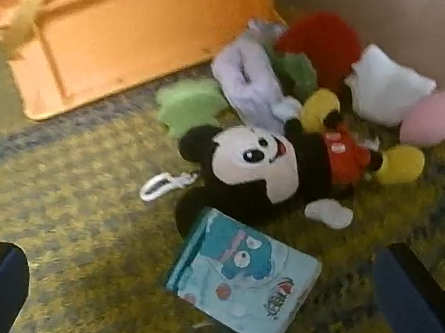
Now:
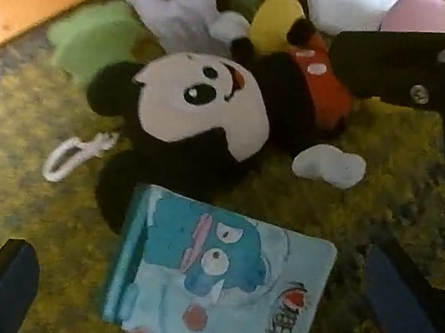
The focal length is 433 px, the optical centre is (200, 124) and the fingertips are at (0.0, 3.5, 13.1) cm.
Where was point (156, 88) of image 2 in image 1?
[226, 148]
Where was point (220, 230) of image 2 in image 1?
[248, 241]
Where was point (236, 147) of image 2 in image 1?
[272, 194]
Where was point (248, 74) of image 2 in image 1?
[290, 146]
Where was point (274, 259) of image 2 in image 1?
[277, 263]
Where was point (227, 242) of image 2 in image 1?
[251, 248]
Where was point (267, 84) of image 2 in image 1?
[302, 154]
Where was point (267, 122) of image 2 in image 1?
[297, 180]
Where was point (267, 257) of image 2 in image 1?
[273, 261]
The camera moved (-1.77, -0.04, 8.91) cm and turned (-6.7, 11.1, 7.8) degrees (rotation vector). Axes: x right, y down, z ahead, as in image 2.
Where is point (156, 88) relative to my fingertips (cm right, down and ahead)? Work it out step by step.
Same point in image 1: (226, 148)
Lens distortion: too large to triangulate
Estimated depth ≈ 17.4 cm
Right of the camera = (x − centre x) × depth / focal length = (156 − 200) × 17.4 / 433 = -1.8 cm
Down from the camera = (y − centre y) × depth / focal length = (88 − 124) × 17.4 / 433 = -1.4 cm
From the fingertips = (right, down, depth) − fingertips = (-1.8, -1.4, 17.4) − (0.0, 3.5, 13.1) = (-1.8, -4.9, 4.3) cm
Between the fingers? no
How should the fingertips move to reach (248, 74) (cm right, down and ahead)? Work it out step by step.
Same point in image 1: (290, 146)
Lens distortion: small
Without the rotation = (290, 146) rotated by (6.7, -11.1, -7.8) degrees = (204, 89)
Shift in x = 204 − 248 = -44 px
Pixels from centre = 204 − 200 = 4 px
Depth = (focal length × move right − pixels from centre × move ahead) / shift = (433 × (-1.77) − 4 × 8.91) / (-44) = (-766.41 − 35.64) / (-44) = -802.05 / (-44) = 18.2 cm
Right of the camera = (x − centre x) × depth / focal length = (248 − 200) × 18.2 / 433 = 2.0 cm
Down from the camera = (y − centre y) × depth / focal length = (74 − 124) × 18.2 / 433 = -2.1 cm
From the fingertips = (right, down, depth) − fingertips = (2.0, -2.1, 18.2) − (0.0, 3.5, 13.1) = (2.0, -5.6, 5.1) cm
Between the fingers? no
